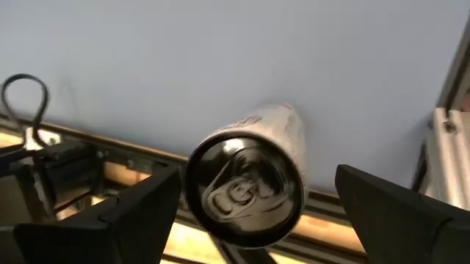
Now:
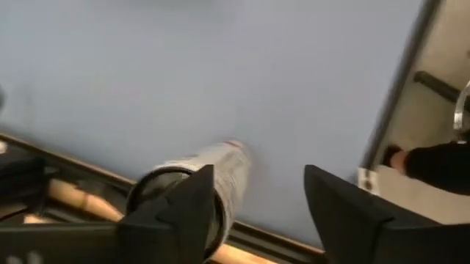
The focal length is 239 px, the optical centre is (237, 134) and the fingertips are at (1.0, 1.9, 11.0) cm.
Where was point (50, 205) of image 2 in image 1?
[109, 186]
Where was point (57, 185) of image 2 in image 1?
[111, 168]
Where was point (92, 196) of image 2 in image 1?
[144, 174]
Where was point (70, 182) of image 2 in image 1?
[121, 164]
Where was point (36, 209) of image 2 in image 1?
[97, 191]
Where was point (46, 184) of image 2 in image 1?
[101, 167]
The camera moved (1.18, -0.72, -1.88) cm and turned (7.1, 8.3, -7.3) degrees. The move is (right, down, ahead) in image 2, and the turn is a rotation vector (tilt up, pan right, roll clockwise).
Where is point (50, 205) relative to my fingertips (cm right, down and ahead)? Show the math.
Match in image 1: (109, 186)
Lens distortion: small
Without the rotation = (109, 186) rotated by (-7.1, -8.3, 7.3) degrees = (46, 203)
Shift in x = 46 - 50 = -4 px, too small to triangulate
Depth ~ 25.4 cm
Right of the camera ~ -20.2 cm
Down from the camera ~ 7.8 cm
Offset = (right, down, depth) - fingertips = (-20.2, 7.8, 25.4) - (1.0, 1.9, 11.0) = (-21.2, 5.9, 14.4) cm
Between the fingers? no
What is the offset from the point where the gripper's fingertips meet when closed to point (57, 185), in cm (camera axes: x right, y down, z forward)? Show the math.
Match in image 1: (111, 168)
Lens distortion: small
Without the rotation = (111, 168) rotated by (-7.1, -8.3, 7.3) degrees = (53, 183)
Shift in x = 53 - 57 = -4 px, too small to triangulate
Depth ~ 25.8 cm
Right of the camera ~ -19.7 cm
Down from the camera ~ 5.7 cm
Offset = (right, down, depth) - fingertips = (-19.7, 5.7, 25.8) - (1.0, 1.9, 11.0) = (-20.7, 3.8, 14.8) cm
Between the fingers? no
